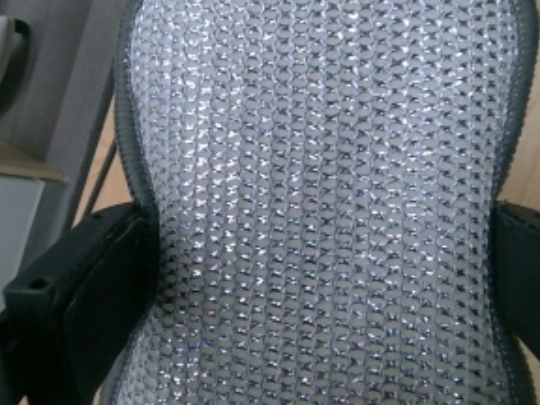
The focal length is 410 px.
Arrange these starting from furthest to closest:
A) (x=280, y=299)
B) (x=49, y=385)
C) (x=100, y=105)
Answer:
(x=100, y=105)
(x=280, y=299)
(x=49, y=385)

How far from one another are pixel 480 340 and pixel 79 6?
1.65 meters

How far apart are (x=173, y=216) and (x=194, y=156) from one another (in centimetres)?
1.3

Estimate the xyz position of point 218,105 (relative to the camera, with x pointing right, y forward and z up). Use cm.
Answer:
(-1.1, 8.4, 2.0)

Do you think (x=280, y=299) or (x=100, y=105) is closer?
(x=280, y=299)

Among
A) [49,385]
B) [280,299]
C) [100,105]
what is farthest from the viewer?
[100,105]

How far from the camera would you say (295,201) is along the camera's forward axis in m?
0.08

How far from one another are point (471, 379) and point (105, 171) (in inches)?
14.65

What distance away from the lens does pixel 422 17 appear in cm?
8.1

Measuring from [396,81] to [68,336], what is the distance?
75 millimetres

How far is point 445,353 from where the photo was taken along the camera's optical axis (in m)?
0.08

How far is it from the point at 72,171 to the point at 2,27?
653mm

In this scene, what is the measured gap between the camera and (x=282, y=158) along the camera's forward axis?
83 millimetres

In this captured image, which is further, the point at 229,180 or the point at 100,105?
the point at 100,105

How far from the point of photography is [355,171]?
8.2cm

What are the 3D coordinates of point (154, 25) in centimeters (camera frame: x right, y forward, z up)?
(-2.5, 8.6, 3.8)

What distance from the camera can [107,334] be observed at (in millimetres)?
72

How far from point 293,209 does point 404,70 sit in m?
0.04

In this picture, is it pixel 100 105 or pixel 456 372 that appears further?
pixel 100 105

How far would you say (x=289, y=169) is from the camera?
83 millimetres

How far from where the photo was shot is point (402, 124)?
82 mm

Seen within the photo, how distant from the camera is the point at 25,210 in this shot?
1387 millimetres

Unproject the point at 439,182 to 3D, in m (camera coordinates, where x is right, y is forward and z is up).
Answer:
(0.034, 0.082, 0.004)
